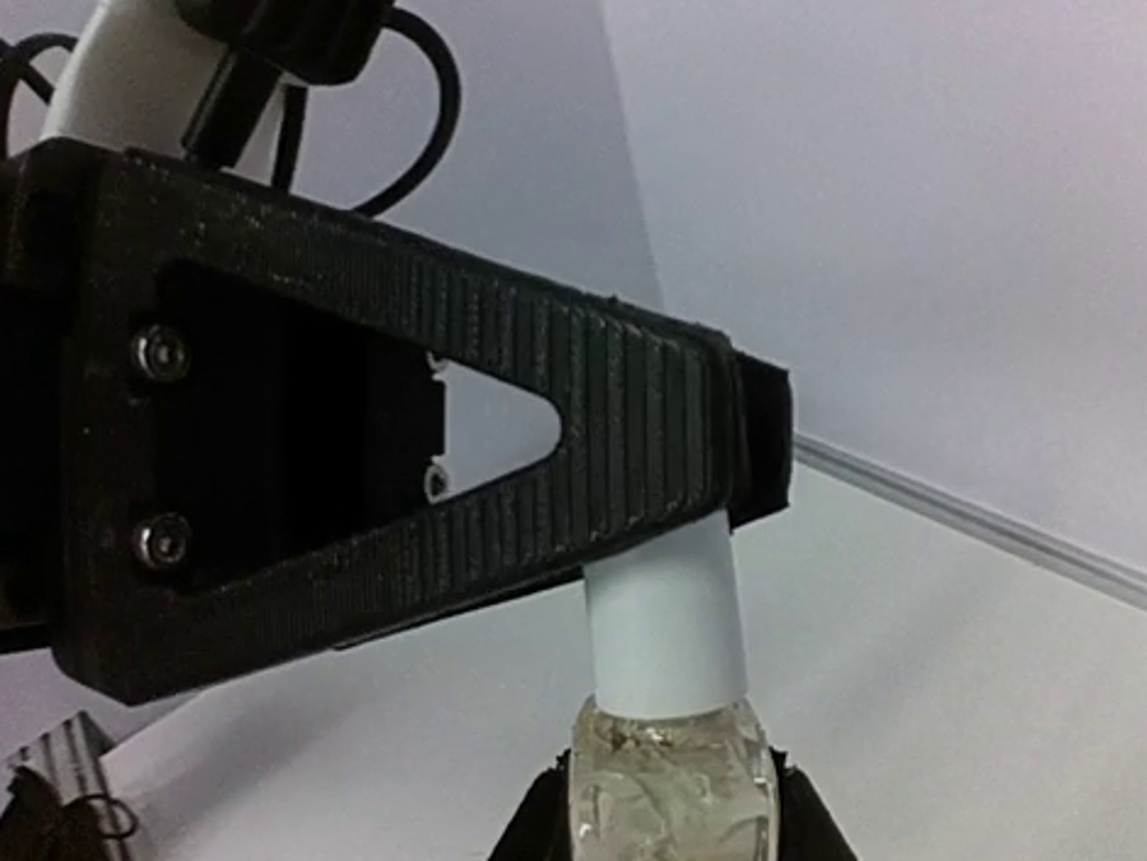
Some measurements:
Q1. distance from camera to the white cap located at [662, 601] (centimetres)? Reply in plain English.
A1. The range from the camera to the white cap located at [662, 601] is 8.1 cm.

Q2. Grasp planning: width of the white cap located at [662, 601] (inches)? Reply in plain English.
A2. The real width of the white cap located at [662, 601] is roughly 0.6 in.

